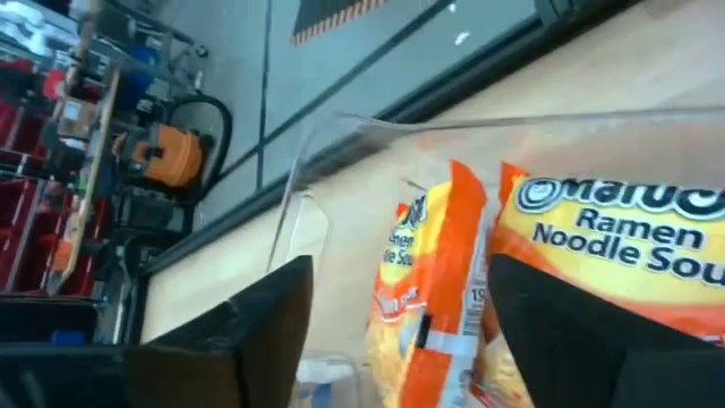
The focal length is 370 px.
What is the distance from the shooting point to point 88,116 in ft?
10.265

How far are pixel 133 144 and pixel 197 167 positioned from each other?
48.5 centimetres

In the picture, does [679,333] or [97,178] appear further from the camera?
[97,178]

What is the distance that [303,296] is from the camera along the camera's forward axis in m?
0.091

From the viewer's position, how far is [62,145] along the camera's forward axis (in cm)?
303.9

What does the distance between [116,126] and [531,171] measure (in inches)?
147.21

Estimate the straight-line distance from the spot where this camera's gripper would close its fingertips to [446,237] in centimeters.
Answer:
3.2

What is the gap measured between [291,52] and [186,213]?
154.0 centimetres

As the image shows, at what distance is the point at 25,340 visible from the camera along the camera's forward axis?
339.9 centimetres

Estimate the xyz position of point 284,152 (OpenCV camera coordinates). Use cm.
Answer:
(-45.7, -30.5, 210.7)

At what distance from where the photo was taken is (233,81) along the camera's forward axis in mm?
2975

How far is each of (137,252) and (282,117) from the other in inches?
65.05

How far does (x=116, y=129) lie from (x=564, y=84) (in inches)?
146.14

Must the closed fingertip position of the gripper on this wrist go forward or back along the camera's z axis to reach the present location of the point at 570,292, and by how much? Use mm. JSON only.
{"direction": "back", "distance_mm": 32}

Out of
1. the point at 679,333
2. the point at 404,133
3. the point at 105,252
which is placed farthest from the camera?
the point at 105,252

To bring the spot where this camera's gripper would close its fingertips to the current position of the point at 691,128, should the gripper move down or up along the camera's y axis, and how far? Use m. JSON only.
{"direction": "up", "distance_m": 0.053}

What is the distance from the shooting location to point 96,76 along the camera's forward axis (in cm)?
326.6

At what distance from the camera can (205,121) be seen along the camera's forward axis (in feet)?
10.488

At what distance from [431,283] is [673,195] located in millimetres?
79

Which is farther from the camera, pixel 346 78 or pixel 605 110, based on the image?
pixel 346 78

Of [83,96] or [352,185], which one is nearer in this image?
[352,185]

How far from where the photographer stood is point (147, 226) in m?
2.797

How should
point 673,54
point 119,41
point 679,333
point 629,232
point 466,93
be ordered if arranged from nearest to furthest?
1. point 679,333
2. point 629,232
3. point 673,54
4. point 466,93
5. point 119,41

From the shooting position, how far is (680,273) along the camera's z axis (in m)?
0.100

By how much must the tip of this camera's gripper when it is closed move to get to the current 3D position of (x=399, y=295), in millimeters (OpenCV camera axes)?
(4, 18, 41)

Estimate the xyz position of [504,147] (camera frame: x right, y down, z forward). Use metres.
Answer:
(0.087, -0.036, 0.227)

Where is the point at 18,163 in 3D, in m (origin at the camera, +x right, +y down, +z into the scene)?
(-3.328, -0.402, 3.489)
